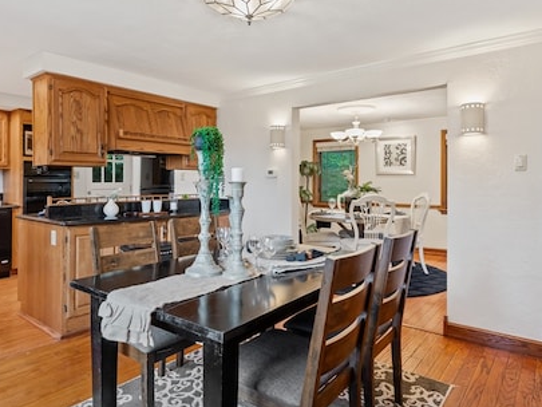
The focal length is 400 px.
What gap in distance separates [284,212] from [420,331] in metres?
1.68

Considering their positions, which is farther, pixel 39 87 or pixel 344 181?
pixel 344 181

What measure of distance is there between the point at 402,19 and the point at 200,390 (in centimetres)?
257

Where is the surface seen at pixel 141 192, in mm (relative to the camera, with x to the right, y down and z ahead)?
(-1494, -139, 4504)

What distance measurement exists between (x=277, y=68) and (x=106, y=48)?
147 centimetres

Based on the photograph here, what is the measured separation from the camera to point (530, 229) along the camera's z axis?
2860 mm

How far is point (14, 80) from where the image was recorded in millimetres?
4072

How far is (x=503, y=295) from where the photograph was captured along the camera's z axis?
2982 millimetres

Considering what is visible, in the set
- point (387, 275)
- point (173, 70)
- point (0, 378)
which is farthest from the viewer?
point (173, 70)

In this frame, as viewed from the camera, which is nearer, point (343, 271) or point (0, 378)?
point (343, 271)

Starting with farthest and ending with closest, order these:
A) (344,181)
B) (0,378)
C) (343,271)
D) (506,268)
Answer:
1. (344,181)
2. (506,268)
3. (0,378)
4. (343,271)

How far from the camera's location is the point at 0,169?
16.7 feet

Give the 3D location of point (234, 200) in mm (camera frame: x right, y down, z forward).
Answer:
(-176, -20, 1901)

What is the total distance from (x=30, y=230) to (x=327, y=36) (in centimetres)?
291

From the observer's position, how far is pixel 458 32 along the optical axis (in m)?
2.75

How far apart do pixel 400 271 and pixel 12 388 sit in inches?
89.3

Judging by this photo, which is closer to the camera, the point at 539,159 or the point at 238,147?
the point at 539,159

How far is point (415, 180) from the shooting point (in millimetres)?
6696

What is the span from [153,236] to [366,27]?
6.35ft

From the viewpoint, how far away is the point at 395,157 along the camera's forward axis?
6.85m

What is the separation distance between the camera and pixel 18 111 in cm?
485

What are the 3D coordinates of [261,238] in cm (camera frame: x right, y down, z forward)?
(-5, 18, 213)

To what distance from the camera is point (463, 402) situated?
7.51ft
